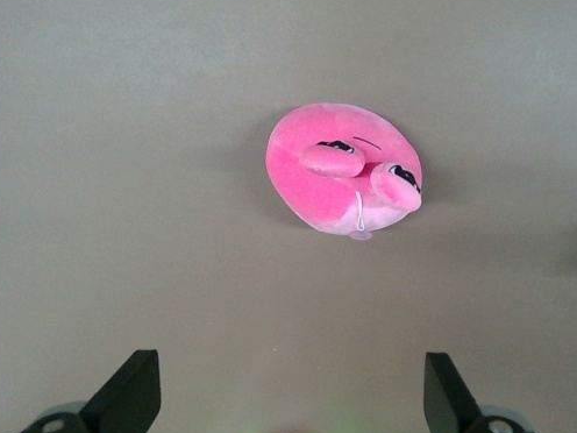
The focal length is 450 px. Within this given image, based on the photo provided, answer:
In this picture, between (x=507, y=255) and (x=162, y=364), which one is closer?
(x=507, y=255)

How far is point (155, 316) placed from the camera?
0.68 metres

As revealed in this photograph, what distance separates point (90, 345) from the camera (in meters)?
0.70

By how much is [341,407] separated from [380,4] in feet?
1.89

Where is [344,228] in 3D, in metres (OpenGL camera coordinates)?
(0.065, -0.014, -0.511)

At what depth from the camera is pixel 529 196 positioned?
58.9 cm

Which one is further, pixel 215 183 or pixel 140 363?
pixel 215 183

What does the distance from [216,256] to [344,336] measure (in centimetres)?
22.0

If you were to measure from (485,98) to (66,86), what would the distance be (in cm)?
54.4

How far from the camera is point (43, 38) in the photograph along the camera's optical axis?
1.934 feet

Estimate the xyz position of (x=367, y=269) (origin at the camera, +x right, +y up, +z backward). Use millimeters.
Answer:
(111, -75, -633)

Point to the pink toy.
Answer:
[336,165]

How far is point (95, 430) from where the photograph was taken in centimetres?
11.8

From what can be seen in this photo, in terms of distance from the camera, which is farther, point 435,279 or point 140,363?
point 435,279

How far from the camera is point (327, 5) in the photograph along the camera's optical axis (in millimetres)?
551

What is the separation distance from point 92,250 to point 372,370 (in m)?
0.44

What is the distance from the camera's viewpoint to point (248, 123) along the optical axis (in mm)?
596

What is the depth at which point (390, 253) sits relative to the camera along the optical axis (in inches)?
24.60
